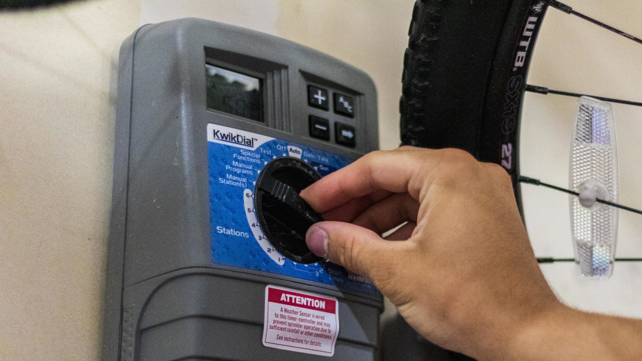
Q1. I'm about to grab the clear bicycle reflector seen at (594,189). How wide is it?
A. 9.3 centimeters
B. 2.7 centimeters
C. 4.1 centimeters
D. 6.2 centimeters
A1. B

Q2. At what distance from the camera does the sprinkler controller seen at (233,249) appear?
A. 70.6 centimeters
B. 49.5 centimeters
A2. B

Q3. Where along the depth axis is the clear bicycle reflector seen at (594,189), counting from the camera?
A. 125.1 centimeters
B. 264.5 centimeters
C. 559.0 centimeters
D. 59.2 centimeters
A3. D

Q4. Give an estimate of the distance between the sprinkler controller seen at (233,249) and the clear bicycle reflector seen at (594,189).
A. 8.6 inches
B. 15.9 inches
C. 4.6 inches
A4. A

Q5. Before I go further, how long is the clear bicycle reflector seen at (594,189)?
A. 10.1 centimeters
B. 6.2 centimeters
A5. A

